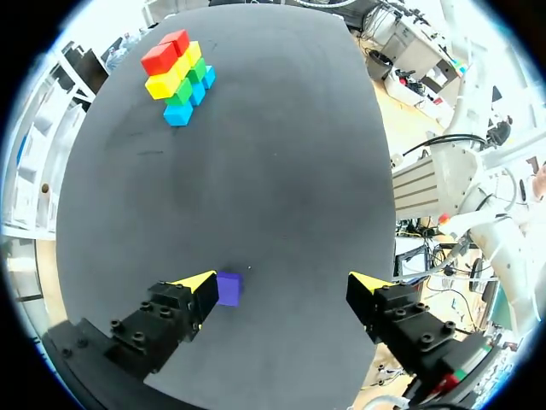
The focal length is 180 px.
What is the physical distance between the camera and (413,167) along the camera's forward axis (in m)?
0.459

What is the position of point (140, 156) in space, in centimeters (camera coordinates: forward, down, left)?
(19.7, -7.7, 20.8)

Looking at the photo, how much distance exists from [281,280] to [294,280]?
1.6 centimetres

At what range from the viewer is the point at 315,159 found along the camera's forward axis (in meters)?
0.225

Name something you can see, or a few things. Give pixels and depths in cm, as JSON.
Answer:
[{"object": "purple cube", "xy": [228, 288], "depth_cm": 16.3}]

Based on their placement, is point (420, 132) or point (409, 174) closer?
point (409, 174)

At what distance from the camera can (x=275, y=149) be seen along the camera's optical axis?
22.0 cm

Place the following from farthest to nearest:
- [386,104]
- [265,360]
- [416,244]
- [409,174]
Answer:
1. [386,104]
2. [416,244]
3. [409,174]
4. [265,360]

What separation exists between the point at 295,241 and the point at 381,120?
10.11 inches

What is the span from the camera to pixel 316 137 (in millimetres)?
230

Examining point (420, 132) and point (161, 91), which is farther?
point (420, 132)

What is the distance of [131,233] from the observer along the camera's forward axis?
18.0 centimetres

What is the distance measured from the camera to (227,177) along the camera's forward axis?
20.8cm

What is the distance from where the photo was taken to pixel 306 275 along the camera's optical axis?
0.201 meters

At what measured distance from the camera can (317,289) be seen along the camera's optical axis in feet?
0.657

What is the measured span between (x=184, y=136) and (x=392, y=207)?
0.316 m

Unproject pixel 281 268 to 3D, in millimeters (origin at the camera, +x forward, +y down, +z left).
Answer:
(199, 69, 0)

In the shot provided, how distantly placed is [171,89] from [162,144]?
86 mm
